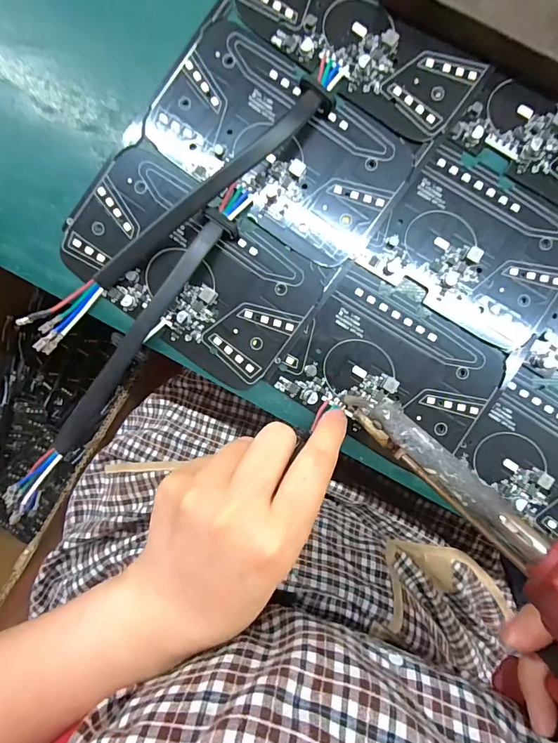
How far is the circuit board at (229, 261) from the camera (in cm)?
21.1
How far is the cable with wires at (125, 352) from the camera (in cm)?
21.2
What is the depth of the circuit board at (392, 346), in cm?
21.4
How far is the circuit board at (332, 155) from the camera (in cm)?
21.1
